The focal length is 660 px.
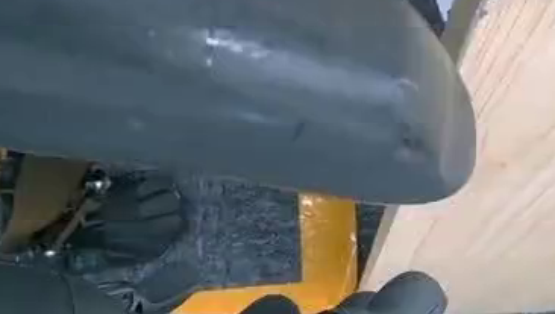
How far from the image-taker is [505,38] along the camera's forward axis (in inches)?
5.74

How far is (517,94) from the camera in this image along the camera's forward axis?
17.4 centimetres

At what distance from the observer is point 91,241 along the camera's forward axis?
68.8 centimetres

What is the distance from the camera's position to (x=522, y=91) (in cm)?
17.2

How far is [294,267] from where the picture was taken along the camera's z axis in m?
0.693

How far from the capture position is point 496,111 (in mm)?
183

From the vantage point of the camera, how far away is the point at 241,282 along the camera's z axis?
690 mm

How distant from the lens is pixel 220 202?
72.8cm

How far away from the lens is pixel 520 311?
0.651 metres
